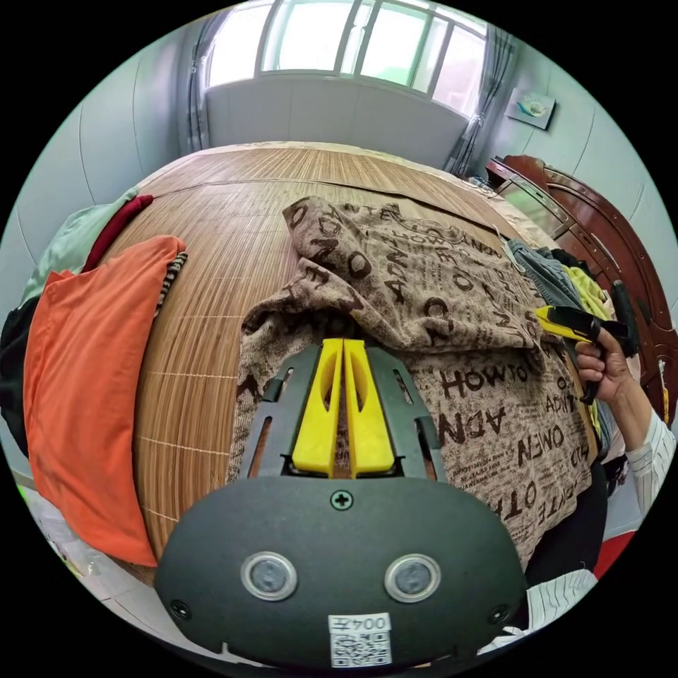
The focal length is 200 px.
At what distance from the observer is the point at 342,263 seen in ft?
0.748

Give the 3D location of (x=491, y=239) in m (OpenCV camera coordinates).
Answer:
(0.593, -0.417, 0.583)

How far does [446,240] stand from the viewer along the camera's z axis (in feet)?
1.408

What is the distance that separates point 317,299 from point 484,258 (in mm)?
551

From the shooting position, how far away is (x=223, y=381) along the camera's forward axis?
7.89 inches

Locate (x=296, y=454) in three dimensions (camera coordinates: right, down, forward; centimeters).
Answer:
(-1.6, 3.9, 6.4)

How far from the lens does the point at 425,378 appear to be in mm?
240

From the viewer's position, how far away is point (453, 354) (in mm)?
267

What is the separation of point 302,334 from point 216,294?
15.3 centimetres

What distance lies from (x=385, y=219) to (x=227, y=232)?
36.1cm

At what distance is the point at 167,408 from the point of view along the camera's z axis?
170 mm

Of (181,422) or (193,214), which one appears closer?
(181,422)

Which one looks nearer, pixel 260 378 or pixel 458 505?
pixel 458 505

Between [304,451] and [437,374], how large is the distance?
0.229m

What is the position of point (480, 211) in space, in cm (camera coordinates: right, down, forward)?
(75.1, -71.6, 76.4)

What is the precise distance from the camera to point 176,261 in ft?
0.849

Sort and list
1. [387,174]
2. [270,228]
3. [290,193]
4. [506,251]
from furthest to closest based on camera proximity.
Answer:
[387,174], [506,251], [290,193], [270,228]

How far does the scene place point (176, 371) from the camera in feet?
0.632

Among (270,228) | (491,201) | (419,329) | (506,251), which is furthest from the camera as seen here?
(491,201)

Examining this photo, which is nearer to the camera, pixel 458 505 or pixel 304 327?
pixel 458 505

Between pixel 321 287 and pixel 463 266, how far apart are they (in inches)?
13.88

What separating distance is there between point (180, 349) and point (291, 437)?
23.5 cm

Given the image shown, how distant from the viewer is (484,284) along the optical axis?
1.125 ft
